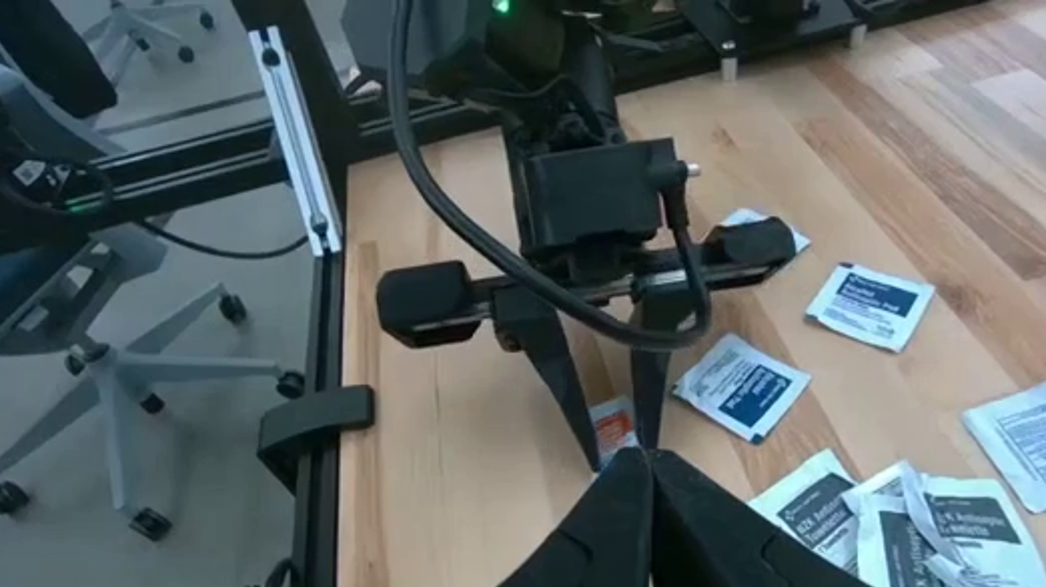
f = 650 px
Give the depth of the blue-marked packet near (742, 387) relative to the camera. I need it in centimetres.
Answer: Roughly 31.7 centimetres.
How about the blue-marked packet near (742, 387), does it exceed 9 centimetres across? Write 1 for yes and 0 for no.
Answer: 0
